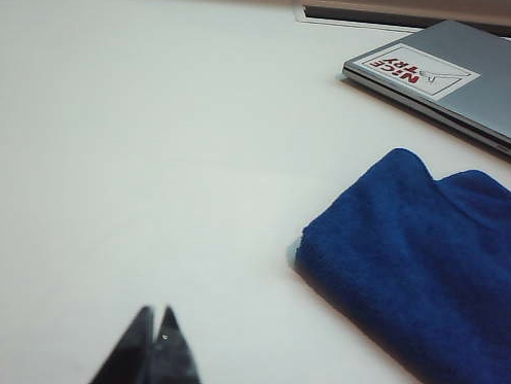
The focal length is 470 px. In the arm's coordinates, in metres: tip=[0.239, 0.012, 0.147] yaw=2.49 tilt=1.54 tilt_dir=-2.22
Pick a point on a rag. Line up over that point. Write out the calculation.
Rag: at (436, 255)
Going straight down, the gripper lands: below the picture
Gap right in the picture ≈ 0.147 m
Gap up in the picture ≈ 0.136 m
Picture right, in the arm's axes = (cos(yaw), sin(yaw)) = (cos(2.49), sin(2.49)) = (-0.795, 0.606)
Picture up, in the arm's axes = (-sin(yaw), cos(yaw)) = (-0.606, -0.795)
Move = gap right × picture right + gap up × picture up = 0.147 × (-0.795, 0.606) + 0.136 × (-0.606, -0.795) = (-0.199, -0.019) m
Target = tip + move = (0.239, 0.012) + (-0.199, -0.019) = (0.040, -0.007) m
Distance to move = √((-0.199)² + (-0.019)²) = 0.200 m
Lined up before the move (within 0.02 m)? 0.200 ≥ 0.02, so no
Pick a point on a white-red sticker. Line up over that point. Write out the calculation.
White-red sticker: at (420, 72)
Going straight down, the gripper lands: below the picture
Gap right in the picture ≈ 0.225 m
Gap up in the picture ≈ 0.374 m
Picture right, in the arm's axes = (cos(yaw), sin(yaw)) = (cos(2.49), sin(2.49)) = (-0.795, 0.606)
Picture up, in the arm's axes = (-sin(yaw), cos(yaw)) = (-0.606, -0.795)
Move = gap right × picture right + gap up × picture up = 0.225 × (-0.795, 0.606) + 0.374 × (-0.606, -0.795) = (-0.406, -0.161) m
Target = tip + move = (0.239, 0.012) + (-0.406, -0.161) = (-0.167, -0.149) m
Distance to move = √((-0.406)² + (-0.161)²) = 0.437 m
Lined up before the move (within 0.02 m)? 0.437 ≥ 0.02, so no
